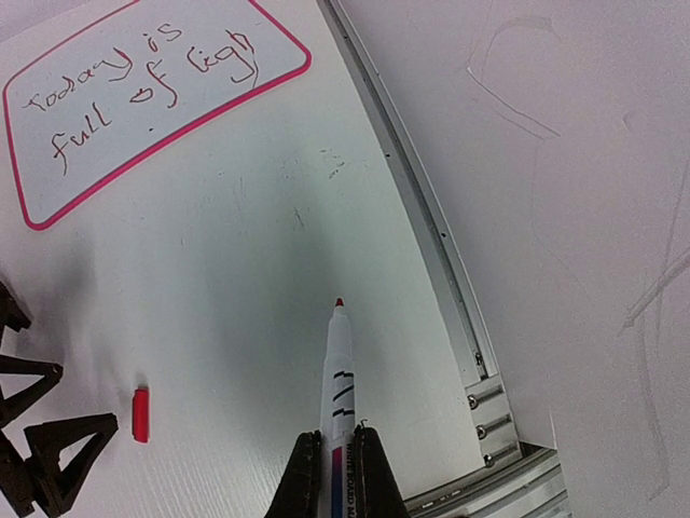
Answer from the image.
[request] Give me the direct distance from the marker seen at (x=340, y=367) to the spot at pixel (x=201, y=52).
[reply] about 38.9 cm
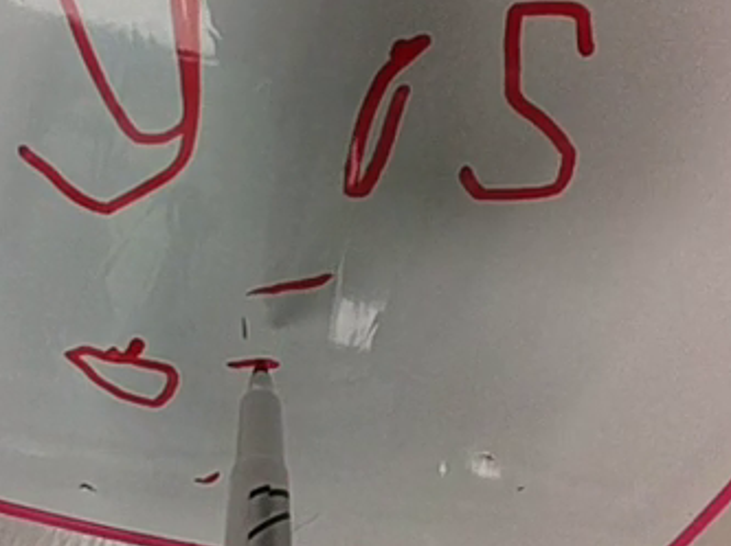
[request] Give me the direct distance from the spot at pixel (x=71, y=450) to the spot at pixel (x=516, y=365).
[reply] about 11.9 cm
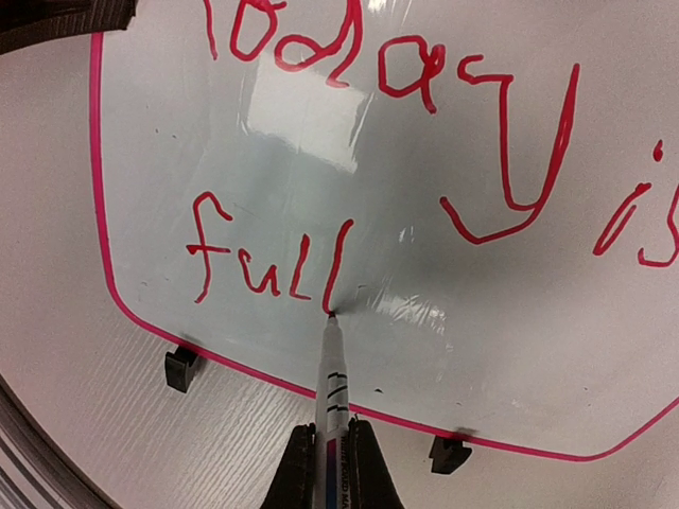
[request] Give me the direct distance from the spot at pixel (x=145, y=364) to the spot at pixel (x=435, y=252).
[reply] about 20.1 cm
